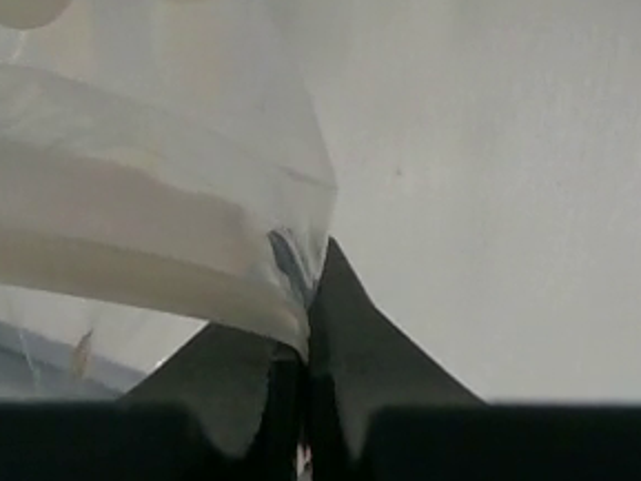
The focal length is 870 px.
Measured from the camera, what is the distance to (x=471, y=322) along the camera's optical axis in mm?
309

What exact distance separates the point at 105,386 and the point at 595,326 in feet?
0.77

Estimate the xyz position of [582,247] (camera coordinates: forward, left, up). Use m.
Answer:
(0.278, -0.083, -0.002)

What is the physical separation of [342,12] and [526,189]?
0.08 meters

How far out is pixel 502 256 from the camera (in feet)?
0.96

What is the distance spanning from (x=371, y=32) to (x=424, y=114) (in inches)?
1.25

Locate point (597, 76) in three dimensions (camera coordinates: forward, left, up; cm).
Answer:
(25.1, -8.1, 4.8)

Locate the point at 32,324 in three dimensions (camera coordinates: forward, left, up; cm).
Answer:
(42.5, 13.9, -4.0)

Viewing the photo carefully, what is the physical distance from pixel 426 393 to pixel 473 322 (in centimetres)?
23.2

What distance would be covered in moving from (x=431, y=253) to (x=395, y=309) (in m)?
0.03

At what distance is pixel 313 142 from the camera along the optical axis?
30.2 cm

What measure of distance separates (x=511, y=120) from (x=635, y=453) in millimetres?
244

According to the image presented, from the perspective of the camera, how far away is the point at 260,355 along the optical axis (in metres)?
0.09

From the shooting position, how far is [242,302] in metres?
0.11

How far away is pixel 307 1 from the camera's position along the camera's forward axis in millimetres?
281

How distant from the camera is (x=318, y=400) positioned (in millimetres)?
82

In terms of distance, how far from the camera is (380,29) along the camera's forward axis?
0.27 m

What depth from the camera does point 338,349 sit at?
0.10 meters
